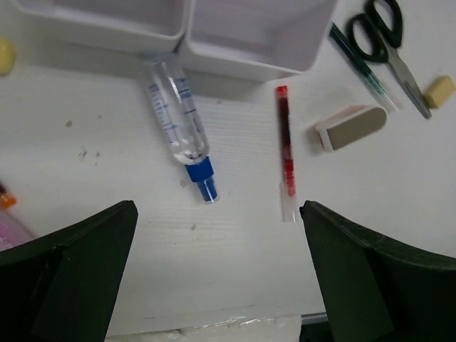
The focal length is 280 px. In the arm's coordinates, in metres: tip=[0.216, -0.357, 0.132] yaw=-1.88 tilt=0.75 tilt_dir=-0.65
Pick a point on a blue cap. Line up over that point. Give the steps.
Blue cap: pixel (200, 171)
Where the gripper would land: (189, 173)
Gap right in the picture ~ 0.009 m
Gap up in the picture ~ 0.001 m
Picture right, in the arm's axes = (cos(yaw), sin(yaw)) = (cos(-1.88), sin(-1.88)) = (-0.304, -0.953)
Picture up, in the arm's axes = (-sin(yaw), cos(yaw)) = (0.953, -0.304)
Move = gap right * picture right + gap up * picture up = 0.009 * (-0.304, -0.953) + 0.001 * (0.953, -0.304) = (-0.002, -0.009) m
Target = tip + move = (0.216, -0.357) + (-0.002, -0.009) = (0.214, -0.366) m
Distance to move = sqrt((-0.002)**2 + (-0.009)**2) = 0.009 m
Lined up to begin with (within 0.02 m)? 0.009 < 0.02, so yes
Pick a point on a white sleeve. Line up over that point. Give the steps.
White sleeve: pixel (350, 127)
Where the gripper would land: (189, 173)
Gap right in the picture ~ 0.153 m
Gap up in the picture ~ 0.036 m
Picture right, in the arm's axes = (cos(yaw), sin(yaw)) = (cos(-1.88), sin(-1.88)) = (-0.304, -0.953)
Picture up, in the arm's axes = (-sin(yaw), cos(yaw)) = (0.953, -0.304)
Move = gap right * picture right + gap up * picture up = 0.153 * (-0.304, -0.953) + 0.036 * (0.953, -0.304) = (-0.012, -0.157) m
Target = tip + move = (0.216, -0.357) + (-0.012, -0.157) = (0.204, -0.514) m
Distance to move = sqrt((-0.012)**2 + (-0.157)**2) = 0.157 m
Lined up to begin with (within 0.02 m)? 0.157 >= 0.02, so no
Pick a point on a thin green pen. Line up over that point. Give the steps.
Thin green pen: pixel (360, 60)
Where the gripper would land: (189, 173)
Gap right in the picture ~ 0.181 m
Gap up in the picture ~ 0.104 m
Picture right, in the arm's axes = (cos(yaw), sin(yaw)) = (cos(-1.88), sin(-1.88)) = (-0.304, -0.953)
Picture up, in the arm's axes = (-sin(yaw), cos(yaw)) = (0.953, -0.304)
Move = gap right * picture right + gap up * picture up = 0.181 * (-0.304, -0.953) + 0.104 * (0.953, -0.304) = (0.044, -0.204) m
Target = tip + move = (0.216, -0.357) + (0.044, -0.204) = (0.260, -0.561) m
Distance to move = sqrt(0.044**2 + (-0.204)**2) = 0.209 m
Lined up to begin with (within 0.02 m)? 0.209 >= 0.02, so no
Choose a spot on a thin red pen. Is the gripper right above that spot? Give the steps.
Thin red pen: pixel (285, 152)
Where the gripper would land: (189, 173)
Gap right in the picture ~ 0.099 m
Gap up in the picture ~ 0.011 m
Picture right, in the arm's axes = (cos(yaw), sin(yaw)) = (cos(-1.88), sin(-1.88)) = (-0.304, -0.953)
Picture up, in the arm's axes = (-sin(yaw), cos(yaw)) = (0.953, -0.304)
Move = gap right * picture right + gap up * picture up = 0.099 * (-0.304, -0.953) + 0.011 * (0.953, -0.304) = (-0.020, -0.098) m
Target = tip + move = (0.216, -0.357) + (-0.020, -0.098) = (0.196, -0.455) m
Distance to move = sqrt((-0.020)**2 + (-0.098)**2) = 0.100 m
Lined up (within 0.02 m)? 0.100 >= 0.02, so no
